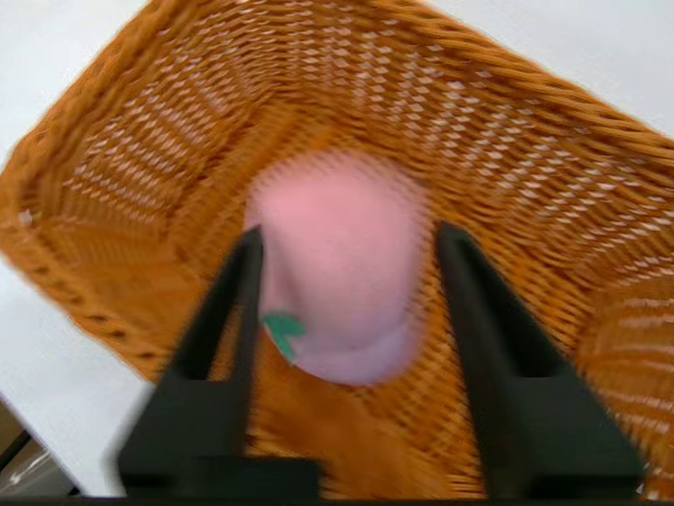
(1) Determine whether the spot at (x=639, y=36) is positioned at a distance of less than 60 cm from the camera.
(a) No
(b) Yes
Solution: (b) Yes
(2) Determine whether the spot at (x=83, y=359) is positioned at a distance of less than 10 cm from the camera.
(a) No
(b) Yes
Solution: (a) No
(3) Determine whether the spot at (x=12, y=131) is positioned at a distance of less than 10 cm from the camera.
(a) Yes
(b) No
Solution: (b) No
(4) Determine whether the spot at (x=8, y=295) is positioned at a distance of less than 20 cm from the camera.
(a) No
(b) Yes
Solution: (a) No
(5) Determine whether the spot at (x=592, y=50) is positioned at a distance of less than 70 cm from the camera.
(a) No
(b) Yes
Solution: (b) Yes
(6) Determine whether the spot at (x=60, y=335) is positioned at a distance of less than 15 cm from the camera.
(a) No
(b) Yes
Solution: (a) No
